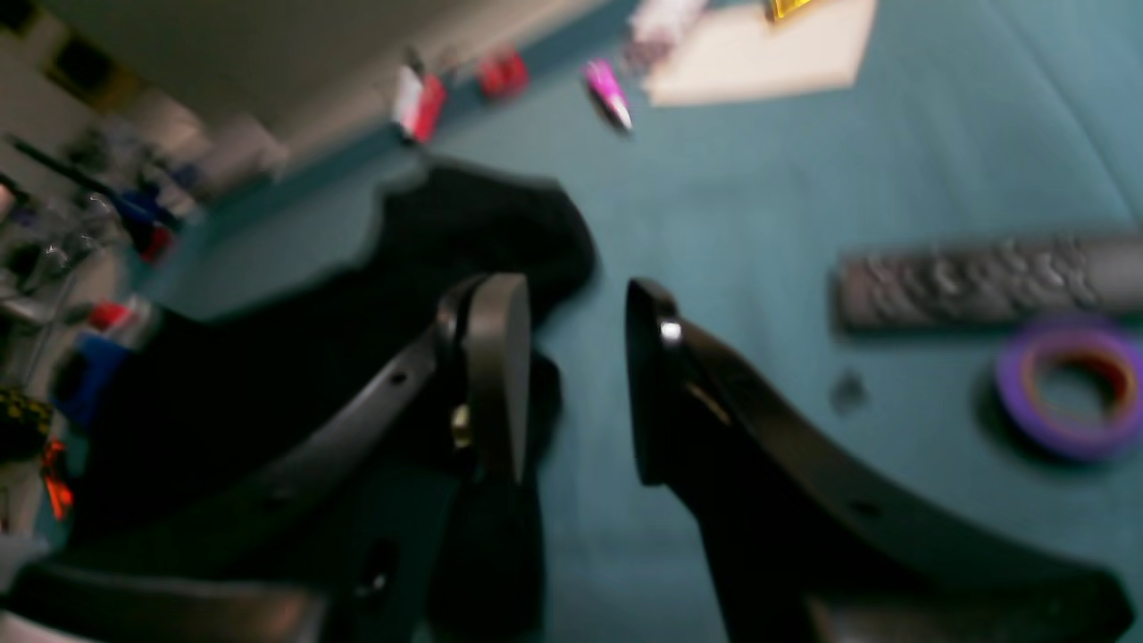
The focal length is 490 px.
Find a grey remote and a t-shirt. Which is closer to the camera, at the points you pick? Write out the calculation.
Grey remote: pixel (982, 278), depth ≈ 20.5 cm
T-shirt: pixel (269, 357), depth ≈ 43.9 cm
Depths: 20.5 < 43.9
Closer to the camera: grey remote
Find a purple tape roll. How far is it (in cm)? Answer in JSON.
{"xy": [1071, 389], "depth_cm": 18.6}
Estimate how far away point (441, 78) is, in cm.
50.1
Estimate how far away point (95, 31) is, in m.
0.581
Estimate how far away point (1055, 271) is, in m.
0.194
